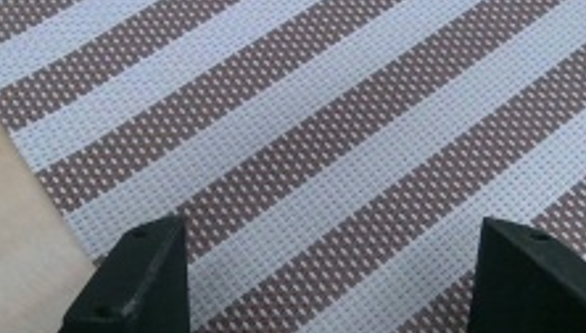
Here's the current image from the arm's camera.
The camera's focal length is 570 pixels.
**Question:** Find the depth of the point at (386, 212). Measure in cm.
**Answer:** 11.6 centimetres

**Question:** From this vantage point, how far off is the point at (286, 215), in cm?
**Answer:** 11.6 centimetres

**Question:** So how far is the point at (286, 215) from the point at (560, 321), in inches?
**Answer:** 2.3 inches

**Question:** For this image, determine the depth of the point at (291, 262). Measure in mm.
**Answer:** 112 millimetres

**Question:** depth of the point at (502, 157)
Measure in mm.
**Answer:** 122 millimetres

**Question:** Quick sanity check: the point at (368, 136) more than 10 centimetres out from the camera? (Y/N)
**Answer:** Y

